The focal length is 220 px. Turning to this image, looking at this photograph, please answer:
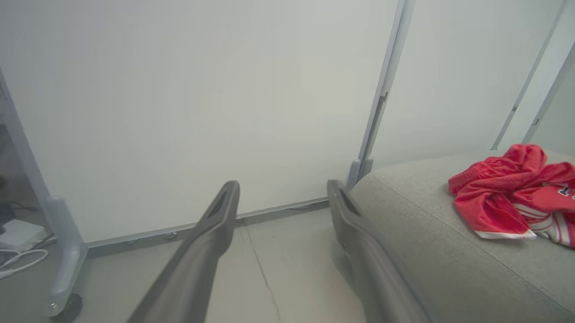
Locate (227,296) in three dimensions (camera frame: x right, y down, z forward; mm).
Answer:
(-167, 343, 591)

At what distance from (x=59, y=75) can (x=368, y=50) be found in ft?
2.611

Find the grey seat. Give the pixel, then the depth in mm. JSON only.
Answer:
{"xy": [431, 251], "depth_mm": 413}

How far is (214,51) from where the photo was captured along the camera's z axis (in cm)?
51.6

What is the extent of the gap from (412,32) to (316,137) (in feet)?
1.574

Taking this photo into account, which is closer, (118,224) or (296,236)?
(118,224)

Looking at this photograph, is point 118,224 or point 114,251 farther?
point 114,251

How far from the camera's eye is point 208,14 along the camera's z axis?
1.560ft

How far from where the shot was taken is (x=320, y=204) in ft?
3.341

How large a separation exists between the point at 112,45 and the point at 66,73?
10.8 cm

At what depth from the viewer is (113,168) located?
1.761 feet

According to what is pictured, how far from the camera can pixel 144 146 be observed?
54.6 centimetres

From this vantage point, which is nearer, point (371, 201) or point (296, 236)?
point (371, 201)

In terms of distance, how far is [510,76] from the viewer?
1084 millimetres

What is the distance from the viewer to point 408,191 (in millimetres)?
499

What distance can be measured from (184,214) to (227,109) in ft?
1.179

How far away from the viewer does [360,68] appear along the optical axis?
713 millimetres

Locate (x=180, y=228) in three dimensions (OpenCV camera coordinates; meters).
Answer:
(-0.349, 0.185, 0.705)
